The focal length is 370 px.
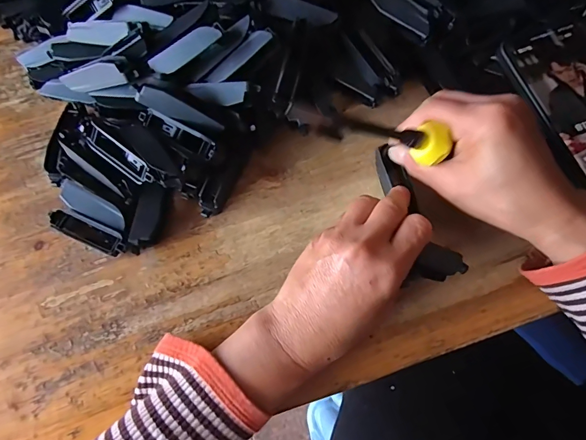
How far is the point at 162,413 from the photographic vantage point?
0.21m

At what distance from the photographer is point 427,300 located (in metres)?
0.27

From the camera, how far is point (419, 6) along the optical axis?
1.047 ft

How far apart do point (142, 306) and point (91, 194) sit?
0.318 ft

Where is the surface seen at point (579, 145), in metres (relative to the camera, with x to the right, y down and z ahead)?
(0.222, -0.058, 0.288)

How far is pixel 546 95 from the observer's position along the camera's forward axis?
0.988 feet

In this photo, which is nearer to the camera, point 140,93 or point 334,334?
point 334,334

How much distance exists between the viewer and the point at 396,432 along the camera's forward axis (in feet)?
1.09

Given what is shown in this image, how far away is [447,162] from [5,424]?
1.119 ft

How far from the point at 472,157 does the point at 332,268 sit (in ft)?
0.35

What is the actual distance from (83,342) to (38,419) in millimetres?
54

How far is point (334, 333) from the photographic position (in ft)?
0.71

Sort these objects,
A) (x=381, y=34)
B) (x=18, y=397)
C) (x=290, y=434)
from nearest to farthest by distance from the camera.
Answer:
1. (x=18, y=397)
2. (x=381, y=34)
3. (x=290, y=434)

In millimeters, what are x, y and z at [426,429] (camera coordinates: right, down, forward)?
(120, 188, 332)

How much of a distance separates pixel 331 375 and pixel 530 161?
180 millimetres

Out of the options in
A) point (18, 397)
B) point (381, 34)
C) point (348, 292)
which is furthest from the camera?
point (381, 34)

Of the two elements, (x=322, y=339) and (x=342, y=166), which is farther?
(x=342, y=166)

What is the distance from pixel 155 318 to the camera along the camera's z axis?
0.894ft

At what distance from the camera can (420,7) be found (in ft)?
1.04

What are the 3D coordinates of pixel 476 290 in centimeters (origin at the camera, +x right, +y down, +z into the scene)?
(13.4, 5.2, 27.2)

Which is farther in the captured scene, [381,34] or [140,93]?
[381,34]

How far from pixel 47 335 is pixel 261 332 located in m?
0.17

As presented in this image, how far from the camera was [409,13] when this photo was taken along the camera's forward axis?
1.049ft
